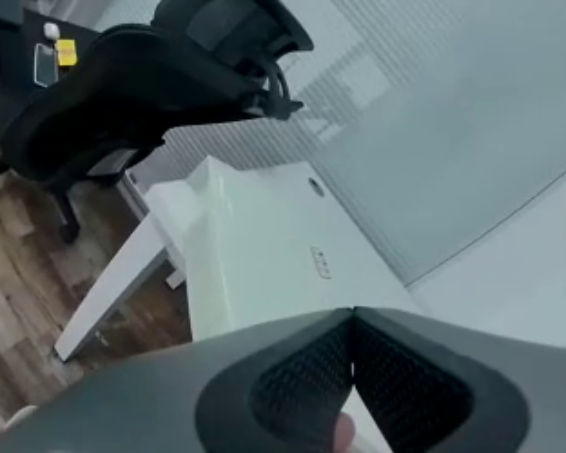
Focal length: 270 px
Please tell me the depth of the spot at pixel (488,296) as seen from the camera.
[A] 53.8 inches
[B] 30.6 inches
[B]
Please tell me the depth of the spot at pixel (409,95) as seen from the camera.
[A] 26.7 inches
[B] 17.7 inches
[A]
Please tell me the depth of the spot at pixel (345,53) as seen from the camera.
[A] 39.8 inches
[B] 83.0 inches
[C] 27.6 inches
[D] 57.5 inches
[C]
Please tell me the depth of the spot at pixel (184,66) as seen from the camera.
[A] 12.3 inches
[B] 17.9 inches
[A]
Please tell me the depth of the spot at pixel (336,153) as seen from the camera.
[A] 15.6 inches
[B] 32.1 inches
[B]
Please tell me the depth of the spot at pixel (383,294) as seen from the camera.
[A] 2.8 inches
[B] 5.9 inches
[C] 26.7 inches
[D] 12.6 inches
[C]
